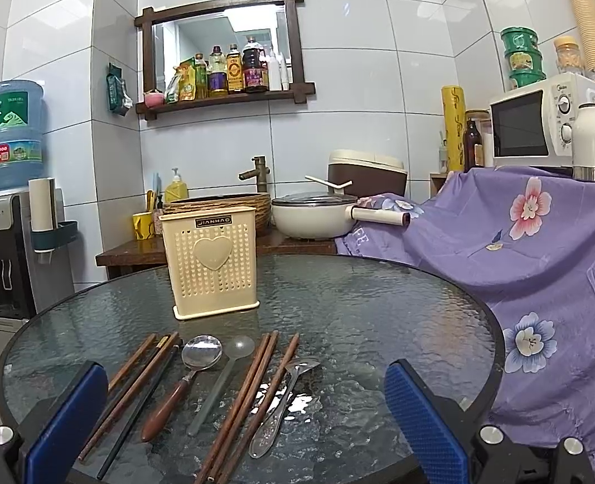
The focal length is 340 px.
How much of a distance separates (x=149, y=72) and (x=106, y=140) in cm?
45.1

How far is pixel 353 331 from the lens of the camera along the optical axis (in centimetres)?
44.3

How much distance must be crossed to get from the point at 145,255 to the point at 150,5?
1.264 metres

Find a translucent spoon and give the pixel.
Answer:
(225, 377)

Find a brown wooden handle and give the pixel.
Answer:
[183,382]

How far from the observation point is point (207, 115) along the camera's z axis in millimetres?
1403

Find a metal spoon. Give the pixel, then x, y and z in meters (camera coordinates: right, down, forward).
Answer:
(281, 407), at (-0.011, 0.149, 0.286)

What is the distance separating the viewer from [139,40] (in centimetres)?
131.7

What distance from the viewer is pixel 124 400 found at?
0.274m

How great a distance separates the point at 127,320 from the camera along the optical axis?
48.9cm

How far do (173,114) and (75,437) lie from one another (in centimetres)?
154.9

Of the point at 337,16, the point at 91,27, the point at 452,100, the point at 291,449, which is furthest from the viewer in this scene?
the point at 337,16

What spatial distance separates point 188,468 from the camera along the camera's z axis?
205 mm

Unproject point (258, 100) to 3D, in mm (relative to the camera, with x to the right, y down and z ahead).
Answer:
(-151, -607, 1381)

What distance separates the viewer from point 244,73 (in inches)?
49.91

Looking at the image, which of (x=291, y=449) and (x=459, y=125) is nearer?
(x=291, y=449)

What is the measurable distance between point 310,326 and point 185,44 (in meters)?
1.451

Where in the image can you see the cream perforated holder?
(211,265)

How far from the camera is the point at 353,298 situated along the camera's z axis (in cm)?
56.9

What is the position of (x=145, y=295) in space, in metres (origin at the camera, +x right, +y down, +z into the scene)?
(-0.295, 0.104, 0.617)

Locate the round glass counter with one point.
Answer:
[384,304]

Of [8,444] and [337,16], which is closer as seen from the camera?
[8,444]
